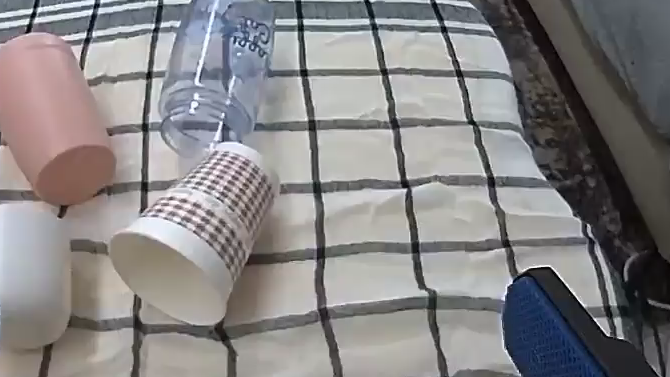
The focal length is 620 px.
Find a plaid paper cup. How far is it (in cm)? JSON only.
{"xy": [182, 258], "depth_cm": 30.1}
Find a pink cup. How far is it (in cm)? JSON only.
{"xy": [38, 95], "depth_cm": 38.9}
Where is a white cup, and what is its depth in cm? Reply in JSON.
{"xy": [16, 244], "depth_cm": 31.3}
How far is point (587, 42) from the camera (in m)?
0.857
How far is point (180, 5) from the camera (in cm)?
54.5
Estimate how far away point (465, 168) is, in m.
0.404
